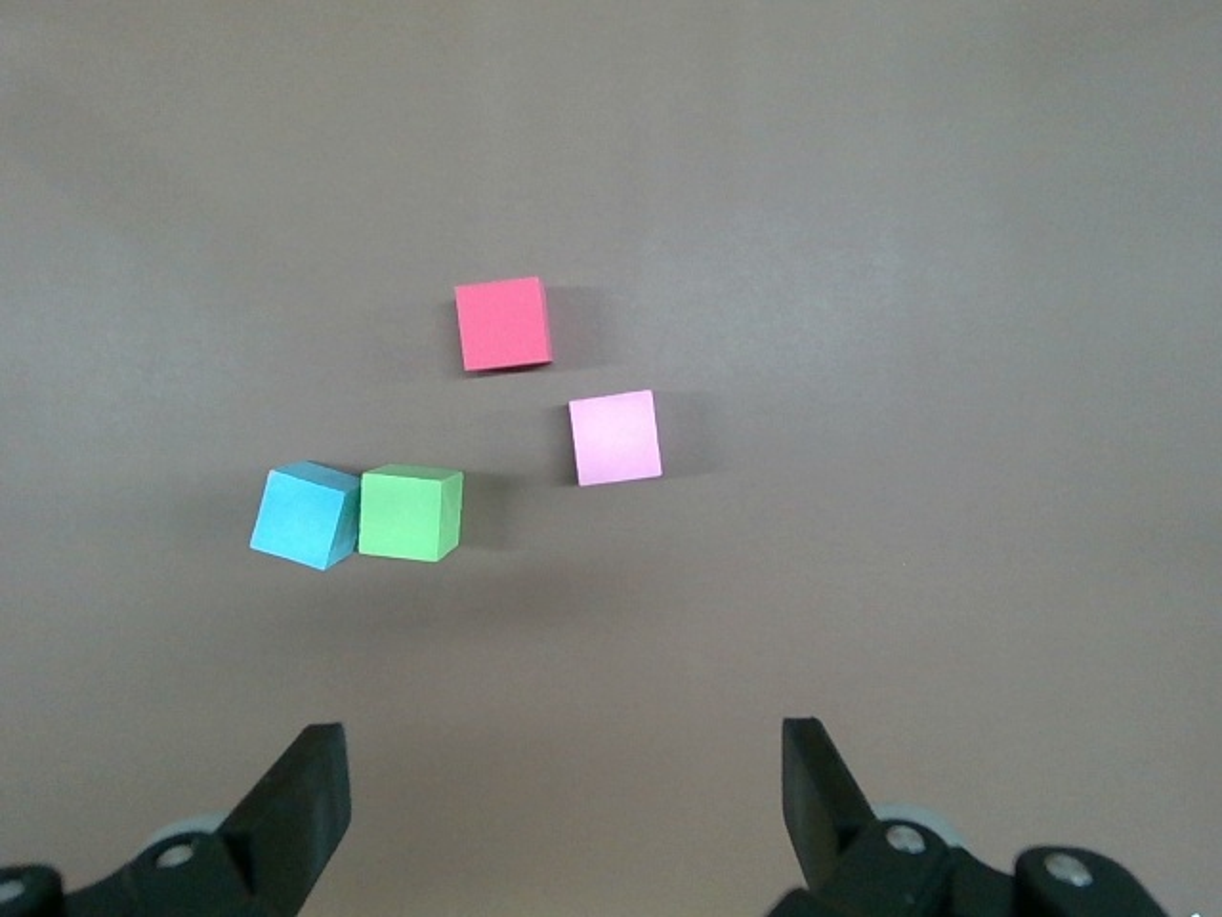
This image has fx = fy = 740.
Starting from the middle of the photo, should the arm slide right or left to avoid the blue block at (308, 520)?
right
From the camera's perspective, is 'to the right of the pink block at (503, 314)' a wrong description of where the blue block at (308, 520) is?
yes
